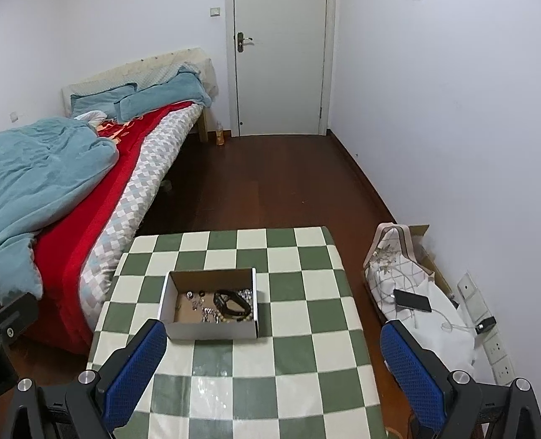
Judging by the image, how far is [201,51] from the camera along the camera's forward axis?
184.6 cm

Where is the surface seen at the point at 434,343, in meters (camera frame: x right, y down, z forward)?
(0.492, 0.356, 0.589)

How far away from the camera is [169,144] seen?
123.7 centimetres

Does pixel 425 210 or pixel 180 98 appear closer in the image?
pixel 425 210

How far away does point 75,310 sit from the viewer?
50.0cm

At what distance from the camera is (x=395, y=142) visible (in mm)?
1257

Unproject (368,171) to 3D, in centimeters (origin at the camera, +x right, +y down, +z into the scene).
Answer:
(66.7, -33.9, 167.1)

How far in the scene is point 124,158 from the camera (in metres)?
0.999

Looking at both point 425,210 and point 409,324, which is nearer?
point 409,324

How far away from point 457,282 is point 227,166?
1.706 meters

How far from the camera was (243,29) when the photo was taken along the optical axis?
5.866ft

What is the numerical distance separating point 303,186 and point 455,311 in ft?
4.047

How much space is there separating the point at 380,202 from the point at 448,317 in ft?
3.001

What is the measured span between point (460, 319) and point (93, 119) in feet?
8.346

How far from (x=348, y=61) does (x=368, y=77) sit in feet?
1.378

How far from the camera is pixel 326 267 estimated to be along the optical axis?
0.592 metres

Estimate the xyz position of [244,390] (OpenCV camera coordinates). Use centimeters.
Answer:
(-4.6, 29.1, 36.9)

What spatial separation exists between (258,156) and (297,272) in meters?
1.664

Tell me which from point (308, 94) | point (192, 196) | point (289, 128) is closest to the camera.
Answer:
point (192, 196)

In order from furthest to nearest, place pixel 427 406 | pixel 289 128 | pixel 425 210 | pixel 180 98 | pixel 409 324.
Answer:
pixel 289 128 > pixel 180 98 > pixel 425 210 > pixel 409 324 > pixel 427 406

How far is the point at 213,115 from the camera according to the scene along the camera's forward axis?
228.5cm

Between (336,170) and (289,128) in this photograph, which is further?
(289,128)

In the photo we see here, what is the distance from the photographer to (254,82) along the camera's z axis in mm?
2122
